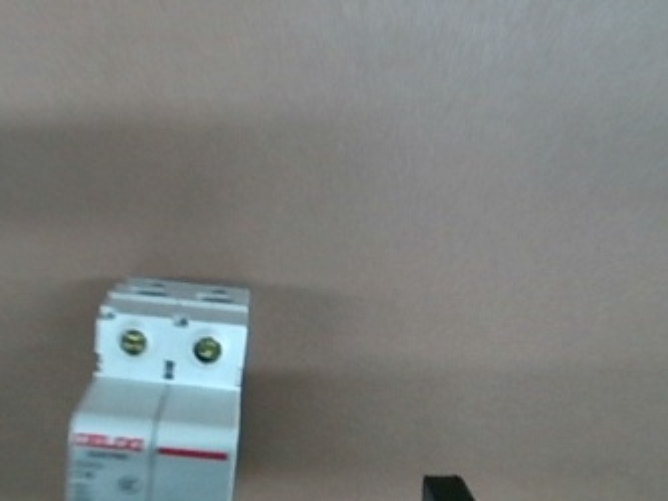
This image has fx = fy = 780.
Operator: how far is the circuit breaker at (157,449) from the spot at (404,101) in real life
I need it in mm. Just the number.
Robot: 116
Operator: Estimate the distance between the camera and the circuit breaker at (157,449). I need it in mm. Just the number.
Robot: 168
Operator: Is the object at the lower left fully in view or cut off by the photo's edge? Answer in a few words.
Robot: Cut off at the bottom
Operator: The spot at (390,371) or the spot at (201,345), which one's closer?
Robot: spot at (201,345)
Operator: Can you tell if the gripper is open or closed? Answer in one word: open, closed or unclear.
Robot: Unclear
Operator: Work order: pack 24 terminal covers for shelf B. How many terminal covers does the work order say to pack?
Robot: The work order says to pack 24 terminal covers.
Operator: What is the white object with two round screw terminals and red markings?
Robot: It is a circuit breaker.
